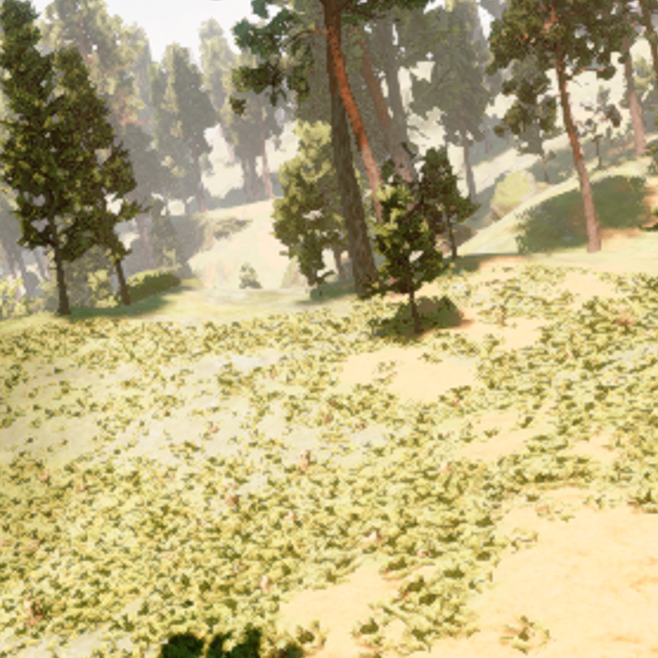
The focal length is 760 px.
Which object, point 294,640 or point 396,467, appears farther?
point 396,467

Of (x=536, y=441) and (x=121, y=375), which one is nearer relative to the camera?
(x=536, y=441)

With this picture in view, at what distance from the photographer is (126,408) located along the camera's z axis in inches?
1218

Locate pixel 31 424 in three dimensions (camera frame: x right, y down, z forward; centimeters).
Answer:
(-1253, 398, 3075)

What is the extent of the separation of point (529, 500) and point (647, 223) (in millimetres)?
41601

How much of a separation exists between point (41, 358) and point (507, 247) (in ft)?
117

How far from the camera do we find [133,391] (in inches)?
1262

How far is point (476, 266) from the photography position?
132 feet

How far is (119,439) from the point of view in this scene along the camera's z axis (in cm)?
2933

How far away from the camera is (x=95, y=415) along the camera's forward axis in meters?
31.0

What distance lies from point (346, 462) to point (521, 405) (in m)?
5.47

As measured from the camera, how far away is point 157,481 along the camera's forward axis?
26.2 meters

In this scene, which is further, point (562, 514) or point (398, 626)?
point (562, 514)

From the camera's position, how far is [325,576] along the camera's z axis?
17.3 metres

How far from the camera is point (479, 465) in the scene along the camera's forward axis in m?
20.7

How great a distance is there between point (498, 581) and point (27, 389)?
934 inches

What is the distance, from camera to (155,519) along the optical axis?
2404 centimetres

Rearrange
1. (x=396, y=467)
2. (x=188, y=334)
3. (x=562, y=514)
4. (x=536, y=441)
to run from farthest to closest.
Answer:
(x=188, y=334), (x=396, y=467), (x=536, y=441), (x=562, y=514)

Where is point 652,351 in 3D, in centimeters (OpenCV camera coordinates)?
(884, 47, 2324)

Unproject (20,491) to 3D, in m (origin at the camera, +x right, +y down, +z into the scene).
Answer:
(-11.78, 6.09, 27.97)

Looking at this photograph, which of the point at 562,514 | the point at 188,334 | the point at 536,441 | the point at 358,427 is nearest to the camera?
the point at 562,514

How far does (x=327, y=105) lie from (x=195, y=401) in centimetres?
5252

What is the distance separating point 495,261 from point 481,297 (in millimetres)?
6782
